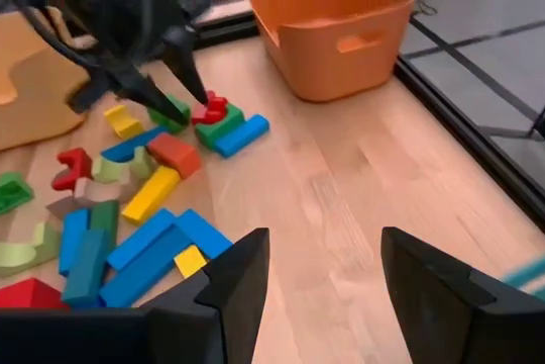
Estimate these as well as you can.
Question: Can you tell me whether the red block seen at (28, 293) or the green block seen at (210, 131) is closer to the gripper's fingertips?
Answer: the red block

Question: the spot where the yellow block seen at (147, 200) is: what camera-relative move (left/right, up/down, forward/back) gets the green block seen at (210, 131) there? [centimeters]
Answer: left 6.0 centimeters, down 8.3 centimeters, back 4.1 centimeters

